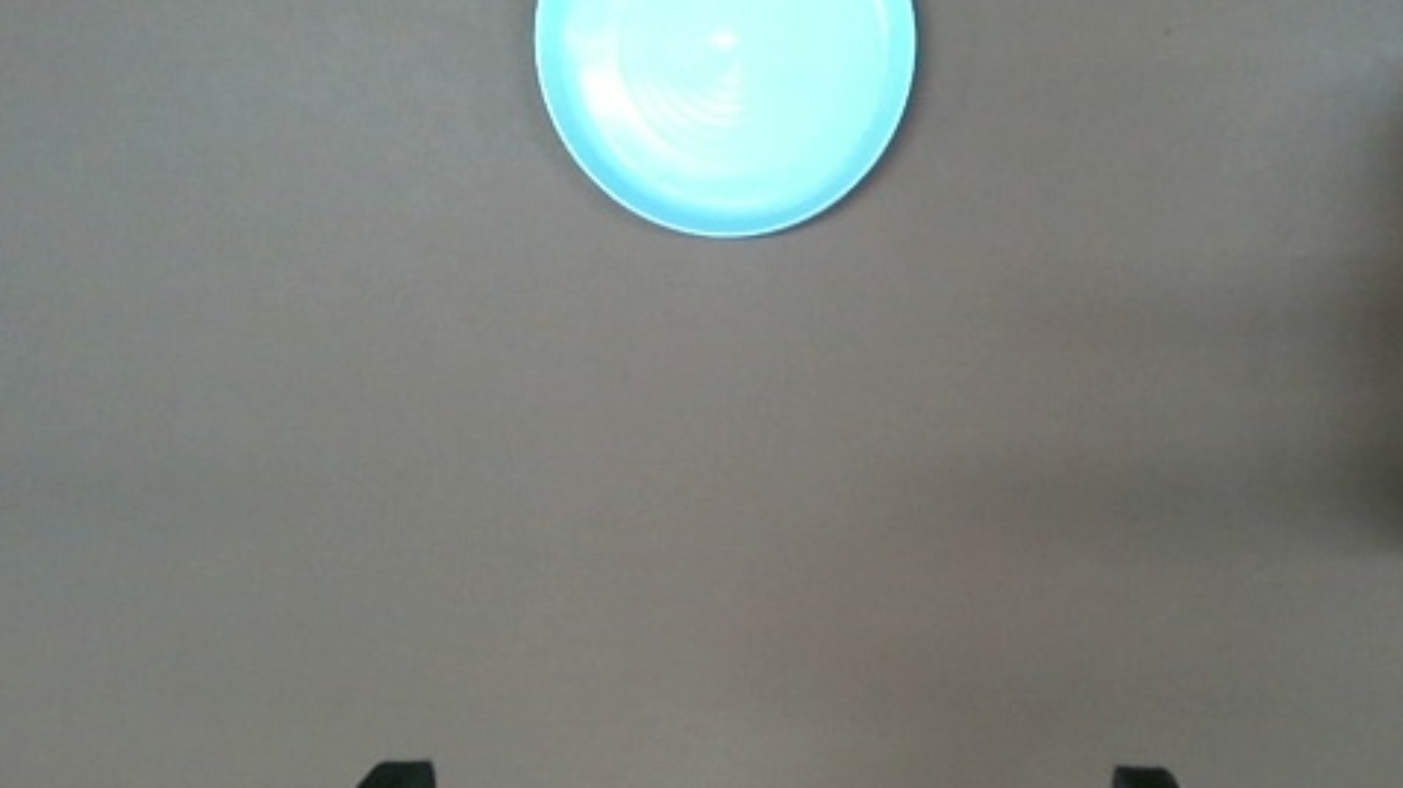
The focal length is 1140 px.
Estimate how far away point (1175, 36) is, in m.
0.567
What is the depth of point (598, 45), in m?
0.565
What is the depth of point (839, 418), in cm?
60.5
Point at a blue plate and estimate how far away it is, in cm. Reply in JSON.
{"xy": [727, 39], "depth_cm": 56.6}
